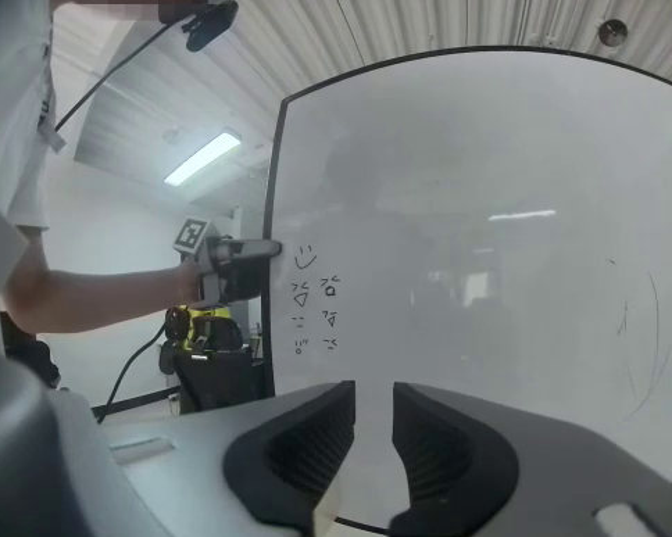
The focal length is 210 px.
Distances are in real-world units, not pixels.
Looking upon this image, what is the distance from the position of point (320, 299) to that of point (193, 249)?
0.22 meters

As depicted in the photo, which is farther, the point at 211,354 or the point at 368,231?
the point at 211,354

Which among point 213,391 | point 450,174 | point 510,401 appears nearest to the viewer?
point 510,401

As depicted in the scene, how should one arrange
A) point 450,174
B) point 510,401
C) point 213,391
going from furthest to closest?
point 213,391 → point 450,174 → point 510,401

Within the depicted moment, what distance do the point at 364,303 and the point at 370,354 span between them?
0.07 m

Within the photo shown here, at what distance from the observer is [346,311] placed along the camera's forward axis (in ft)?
0.98

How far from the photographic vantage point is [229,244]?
1.106 feet

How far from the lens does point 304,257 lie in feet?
1.13

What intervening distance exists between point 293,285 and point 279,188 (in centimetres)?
18.8

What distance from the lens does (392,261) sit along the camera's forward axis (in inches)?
10.86

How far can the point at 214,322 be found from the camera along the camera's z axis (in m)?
1.14

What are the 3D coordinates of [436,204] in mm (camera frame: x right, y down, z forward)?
(132, -88, 255)

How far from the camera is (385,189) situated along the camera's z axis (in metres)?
0.29

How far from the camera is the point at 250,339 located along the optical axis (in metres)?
2.98

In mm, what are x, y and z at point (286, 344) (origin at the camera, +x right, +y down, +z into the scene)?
(-85, 126, 342)

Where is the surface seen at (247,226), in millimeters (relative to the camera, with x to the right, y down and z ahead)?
(-1523, -717, 3570)

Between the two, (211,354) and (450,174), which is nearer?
(450,174)

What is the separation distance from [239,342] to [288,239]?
108.4 cm

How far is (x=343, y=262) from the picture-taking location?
31.0 cm

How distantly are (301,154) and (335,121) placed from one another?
8.7 centimetres

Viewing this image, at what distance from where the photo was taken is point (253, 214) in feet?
11.92

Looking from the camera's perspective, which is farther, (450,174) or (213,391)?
(213,391)

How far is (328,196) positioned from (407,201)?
13.0 centimetres
